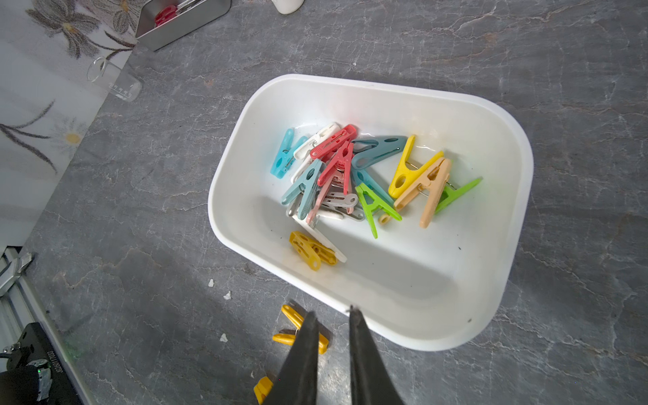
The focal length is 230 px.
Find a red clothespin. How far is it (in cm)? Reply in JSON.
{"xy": [347, 134], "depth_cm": 24.4}
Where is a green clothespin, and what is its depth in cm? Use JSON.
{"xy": [379, 204], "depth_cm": 21.0}
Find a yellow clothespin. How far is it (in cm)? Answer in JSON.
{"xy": [282, 338], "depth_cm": 22.4}
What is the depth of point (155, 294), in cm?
30.7
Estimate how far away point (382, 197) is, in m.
0.219
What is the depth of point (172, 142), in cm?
37.4
